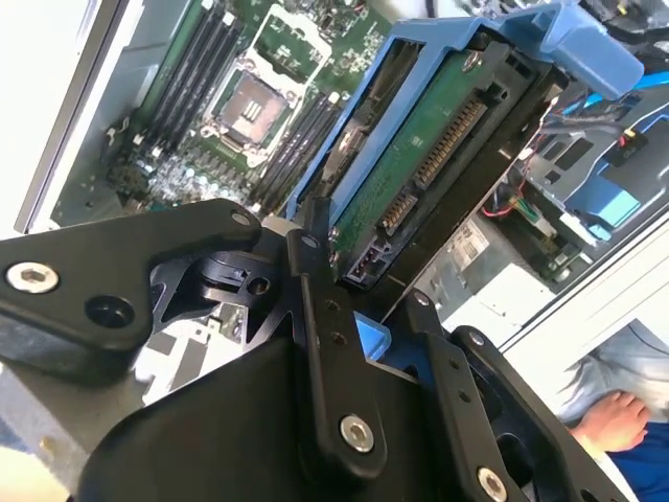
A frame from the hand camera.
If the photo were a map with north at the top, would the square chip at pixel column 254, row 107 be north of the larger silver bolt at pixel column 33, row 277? Yes.
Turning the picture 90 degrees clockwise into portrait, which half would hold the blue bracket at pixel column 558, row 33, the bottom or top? Bottom.
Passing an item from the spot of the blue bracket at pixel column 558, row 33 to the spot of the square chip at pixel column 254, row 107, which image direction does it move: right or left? Left.
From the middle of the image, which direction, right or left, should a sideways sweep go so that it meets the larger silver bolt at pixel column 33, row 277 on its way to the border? Left.
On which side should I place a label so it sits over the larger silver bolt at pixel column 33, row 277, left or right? Left.
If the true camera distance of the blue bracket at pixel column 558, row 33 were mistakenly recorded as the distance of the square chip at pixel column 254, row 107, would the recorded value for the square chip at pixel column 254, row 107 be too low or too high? Too low.
